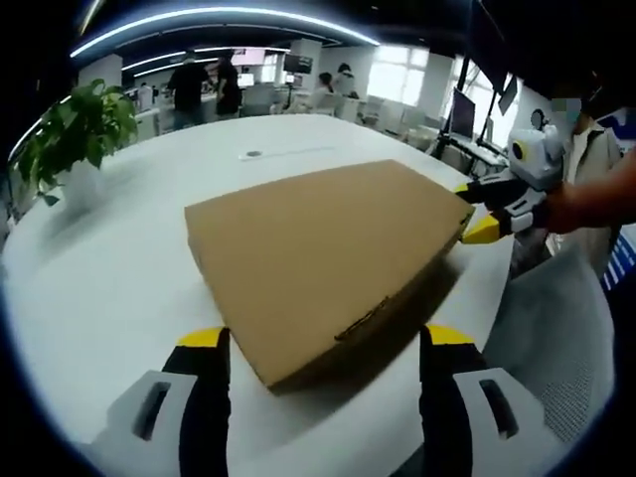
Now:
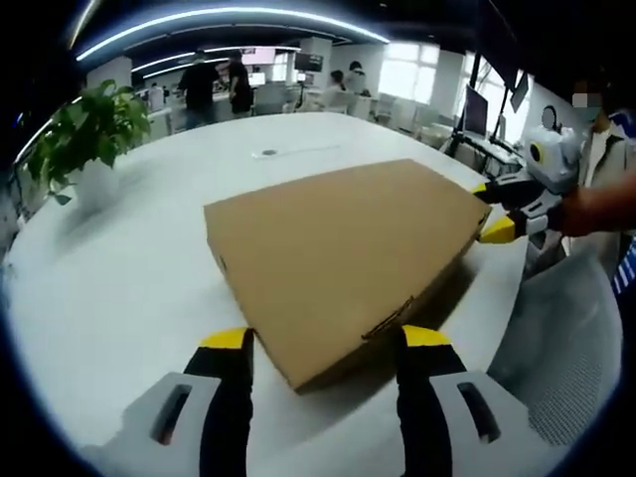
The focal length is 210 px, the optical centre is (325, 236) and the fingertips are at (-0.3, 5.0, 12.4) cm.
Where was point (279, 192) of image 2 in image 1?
[261, 192]
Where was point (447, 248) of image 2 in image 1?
[426, 248]
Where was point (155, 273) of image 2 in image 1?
[139, 274]
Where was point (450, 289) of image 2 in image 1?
[430, 289]
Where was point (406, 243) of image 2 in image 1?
[383, 243]
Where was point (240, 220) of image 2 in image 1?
[218, 220]
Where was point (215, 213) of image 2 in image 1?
[195, 214]
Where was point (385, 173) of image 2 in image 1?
[364, 174]
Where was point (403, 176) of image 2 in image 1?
[386, 176]
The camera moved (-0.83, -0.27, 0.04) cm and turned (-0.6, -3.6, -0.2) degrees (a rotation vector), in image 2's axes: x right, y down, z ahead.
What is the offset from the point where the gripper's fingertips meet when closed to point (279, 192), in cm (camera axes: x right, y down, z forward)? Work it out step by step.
In image 1: (261, 192)
Lens distortion: small
Without the rotation = (261, 192) rotated by (0.6, 3.6, 0.2) degrees = (275, 190)
Parallax in x = 275 - 279 = -4 px, too small to triangulate
Depth by eye ≈ 16.4 cm
Right of the camera ≈ -3.7 cm
Down from the camera ≈ -3.6 cm
From the fingertips = (right, down, depth) - fingertips = (-3.7, -3.6, 16.4) - (-0.3, 5.0, 12.4) = (-3.4, -8.6, 4.0) cm
Between the fingers? no
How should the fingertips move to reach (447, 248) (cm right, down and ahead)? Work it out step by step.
In image 1: (426, 248)
Lens distortion: too large to triangulate
Depth by eye ≈ 14.8 cm
Right of the camera ≈ 9.8 cm
Down from the camera ≈ 1.0 cm
From the fingertips = (right, down, depth) - fingertips = (9.8, 1.0, 14.8) - (-0.3, 5.0, 12.4) = (10.1, -4.0, 2.4) cm
Between the fingers? no
